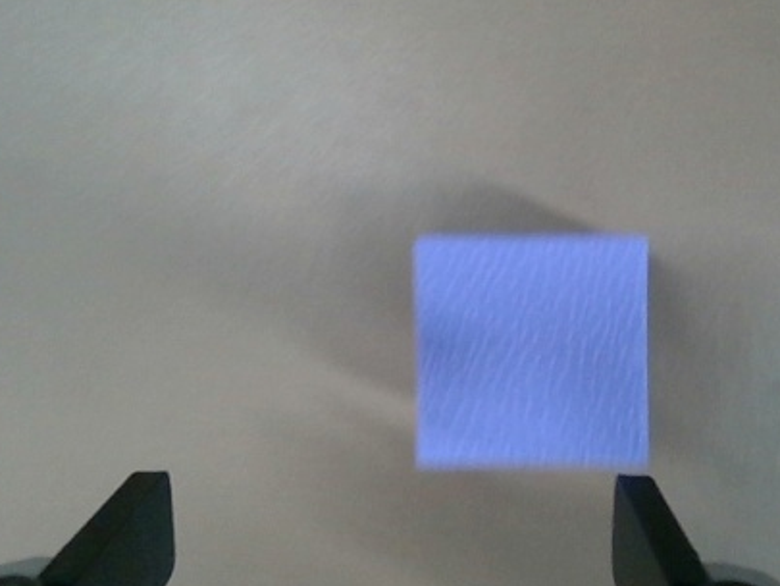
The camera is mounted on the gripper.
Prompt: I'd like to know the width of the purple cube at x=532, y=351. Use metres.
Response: 0.060 metres

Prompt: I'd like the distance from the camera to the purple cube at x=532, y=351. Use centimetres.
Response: 19.5 centimetres

